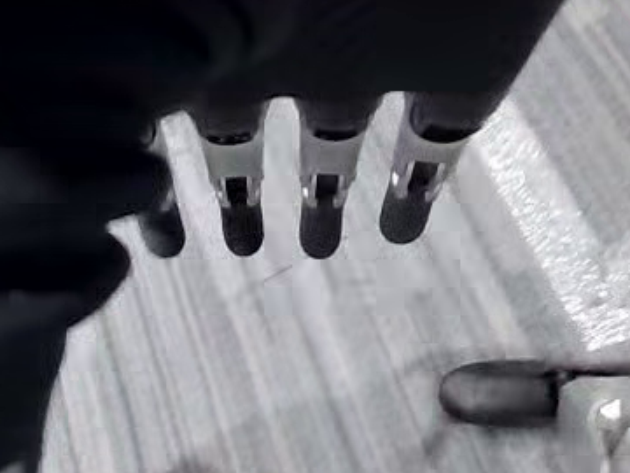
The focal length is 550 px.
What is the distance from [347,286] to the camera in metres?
0.71

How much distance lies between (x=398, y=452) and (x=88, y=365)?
1.681 feet

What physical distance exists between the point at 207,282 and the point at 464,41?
719 mm

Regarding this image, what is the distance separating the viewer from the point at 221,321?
759 mm

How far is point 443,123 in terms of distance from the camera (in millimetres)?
131

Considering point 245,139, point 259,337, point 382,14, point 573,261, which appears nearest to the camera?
point 382,14

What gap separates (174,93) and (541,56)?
27.49 inches

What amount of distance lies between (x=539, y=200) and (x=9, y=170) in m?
0.66

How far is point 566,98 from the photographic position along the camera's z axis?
67.0 centimetres

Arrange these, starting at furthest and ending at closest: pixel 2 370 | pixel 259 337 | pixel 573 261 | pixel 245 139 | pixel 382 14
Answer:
pixel 259 337 > pixel 573 261 > pixel 245 139 > pixel 382 14 > pixel 2 370

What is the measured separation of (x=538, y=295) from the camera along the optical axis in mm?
633

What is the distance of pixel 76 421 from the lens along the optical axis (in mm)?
836

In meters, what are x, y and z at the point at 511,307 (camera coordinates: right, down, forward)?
(0.212, 0.080, 0.638)

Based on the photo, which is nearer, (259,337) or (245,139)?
(245,139)

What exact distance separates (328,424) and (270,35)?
0.65 meters

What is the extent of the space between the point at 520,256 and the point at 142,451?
0.57m

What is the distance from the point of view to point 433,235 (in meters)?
0.69

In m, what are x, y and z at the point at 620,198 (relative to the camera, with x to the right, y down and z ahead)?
(0.305, -0.033, 0.626)

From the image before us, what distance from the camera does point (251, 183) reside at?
0.525 ft

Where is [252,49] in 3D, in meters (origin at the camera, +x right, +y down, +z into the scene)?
(-0.009, -0.025, 0.078)

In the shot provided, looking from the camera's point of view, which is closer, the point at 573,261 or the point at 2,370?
the point at 2,370

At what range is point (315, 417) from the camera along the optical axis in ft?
2.23

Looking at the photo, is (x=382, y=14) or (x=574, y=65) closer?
(x=382, y=14)
